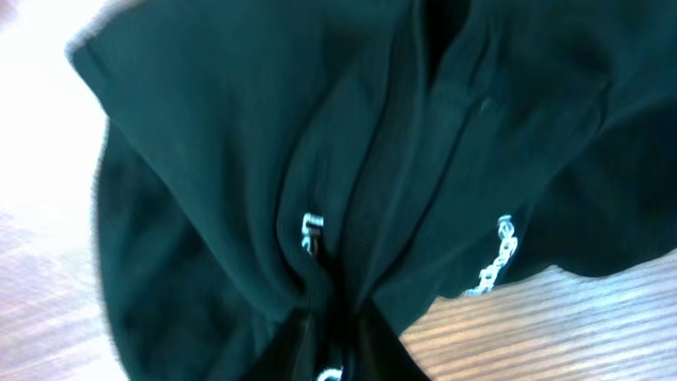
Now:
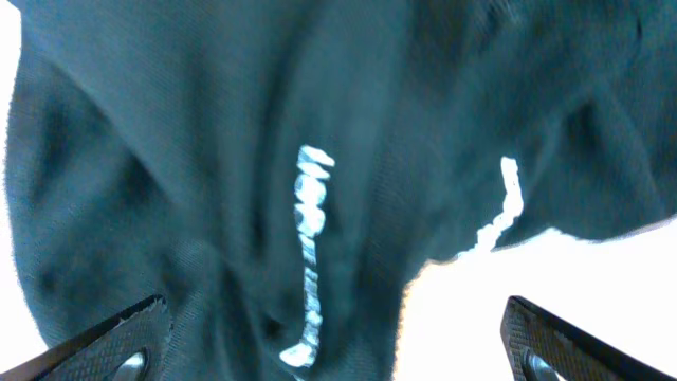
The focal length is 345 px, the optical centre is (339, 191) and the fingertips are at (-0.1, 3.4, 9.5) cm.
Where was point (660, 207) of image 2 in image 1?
[652, 247]
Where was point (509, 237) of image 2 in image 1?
[509, 274]
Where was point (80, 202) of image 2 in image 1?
[154, 259]
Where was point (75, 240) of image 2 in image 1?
[148, 289]
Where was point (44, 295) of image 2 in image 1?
[126, 332]
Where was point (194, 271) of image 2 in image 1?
[235, 311]
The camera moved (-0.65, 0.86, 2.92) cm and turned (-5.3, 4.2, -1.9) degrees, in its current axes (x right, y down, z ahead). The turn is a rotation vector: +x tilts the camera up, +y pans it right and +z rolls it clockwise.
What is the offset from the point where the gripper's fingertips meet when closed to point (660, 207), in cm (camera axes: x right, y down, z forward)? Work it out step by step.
Match in image 1: (652, 247)
Lens distortion: small
With the camera's turn undone = (652, 247) rotated by (5.3, -4.2, 1.9) degrees = (604, 221)
Disparity in x = 604 - 660 = -56 px
Pixels from centre = 604 - 339 = 265 px
Depth = (focal length * move right - pixels from centre * move ahead) / disparity = (345 * (-0.65) - 265 * 2.92) / (-56) = (-224.25 - 773.8) / (-56) = -998.05 / (-56) = 17.8 cm
Right of the camera ≈ 16.8 cm
Down from the camera ≈ 0.9 cm
From the fingertips = (right, down, depth) - fingertips = (16.8, 0.9, 17.8) - (-0.1, 3.4, 9.5) = (16.9, -2.5, 8.3) cm
Is that point where the fingertips would close? no
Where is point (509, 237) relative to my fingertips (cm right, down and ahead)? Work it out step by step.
Match in image 1: (509, 274)
Lens distortion: small
With the camera's turn undone = (509, 274) rotated by (5.3, -4.2, 1.9) degrees = (474, 244)
Disparity in x = 474 - 509 = -35 px
Pixels from centre = 474 - 339 = 135 px
Depth = (focal length * move right - pixels from centre * move ahead) / disparity = (345 * (-0.65) - 135 * 2.92) / (-35) = (-224.25 - 394.2) / (-35) = -618.45 / (-35) = 17.7 cm
Right of the camera = (x - centre x) * depth / focal length = (509 - 339) * 17.7 / 345 = 8.7 cm
Down from the camera = (y - centre y) * depth / focal length = (237 - 191) * 17.7 / 345 = 2.4 cm
From the fingertips = (right, down, depth) - fingertips = (8.7, 2.4, 17.7) - (-0.1, 3.4, 9.5) = (8.8, -1.0, 8.2) cm
Is that point where the fingertips would close? no
